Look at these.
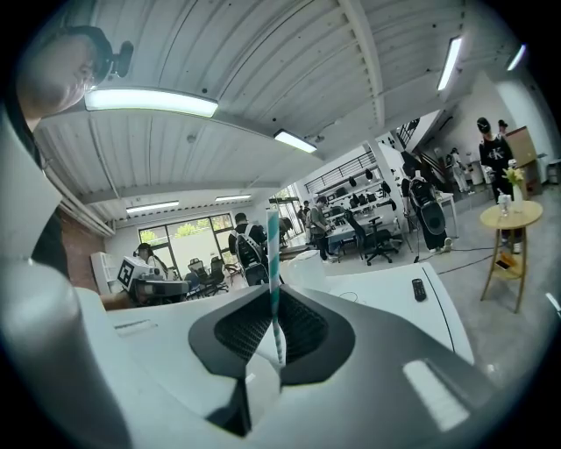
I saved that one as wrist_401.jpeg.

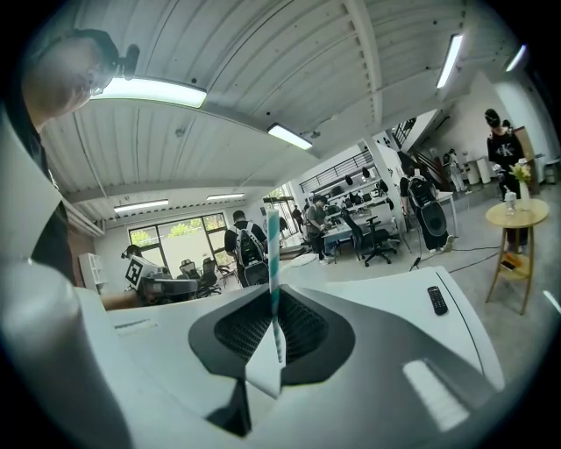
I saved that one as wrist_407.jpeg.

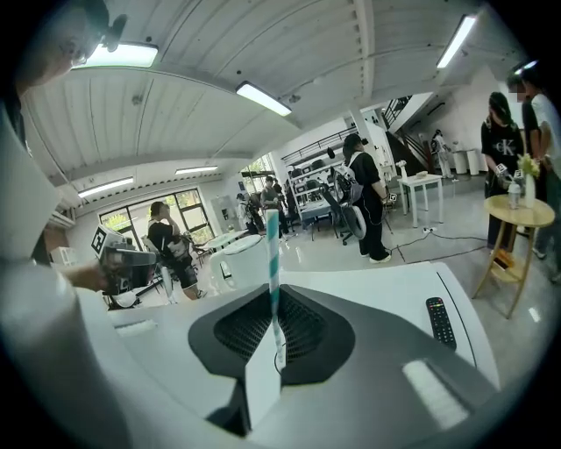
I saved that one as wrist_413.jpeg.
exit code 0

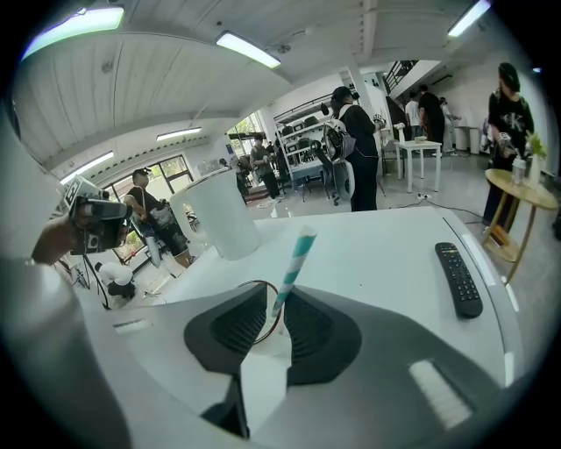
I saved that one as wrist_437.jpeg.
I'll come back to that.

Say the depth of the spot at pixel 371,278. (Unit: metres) about 0.19m
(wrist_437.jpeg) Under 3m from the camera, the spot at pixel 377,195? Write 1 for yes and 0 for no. 1
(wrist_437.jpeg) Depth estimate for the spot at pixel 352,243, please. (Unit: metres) about 0.28m
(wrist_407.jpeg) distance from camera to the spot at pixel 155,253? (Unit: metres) about 3.41m
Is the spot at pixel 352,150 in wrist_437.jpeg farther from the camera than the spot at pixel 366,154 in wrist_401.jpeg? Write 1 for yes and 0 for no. 0
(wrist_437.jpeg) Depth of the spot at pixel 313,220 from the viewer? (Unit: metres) about 0.42m
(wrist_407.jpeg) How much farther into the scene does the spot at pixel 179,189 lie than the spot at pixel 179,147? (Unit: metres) about 0.93m
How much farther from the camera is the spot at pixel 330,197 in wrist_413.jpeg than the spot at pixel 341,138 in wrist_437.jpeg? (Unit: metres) 1.10m
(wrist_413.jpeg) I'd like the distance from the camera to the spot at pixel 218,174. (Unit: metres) about 4.92m
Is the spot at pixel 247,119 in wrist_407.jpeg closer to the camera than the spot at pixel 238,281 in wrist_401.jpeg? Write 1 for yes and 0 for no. 1
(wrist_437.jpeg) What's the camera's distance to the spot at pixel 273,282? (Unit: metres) about 0.26m
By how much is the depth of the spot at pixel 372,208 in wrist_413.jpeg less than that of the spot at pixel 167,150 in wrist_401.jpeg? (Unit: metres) 0.28m
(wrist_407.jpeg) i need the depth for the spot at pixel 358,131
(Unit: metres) about 2.75m
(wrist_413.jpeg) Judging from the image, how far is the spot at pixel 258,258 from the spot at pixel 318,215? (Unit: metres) about 2.21m
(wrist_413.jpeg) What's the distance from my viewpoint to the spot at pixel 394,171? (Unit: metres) about 3.42m
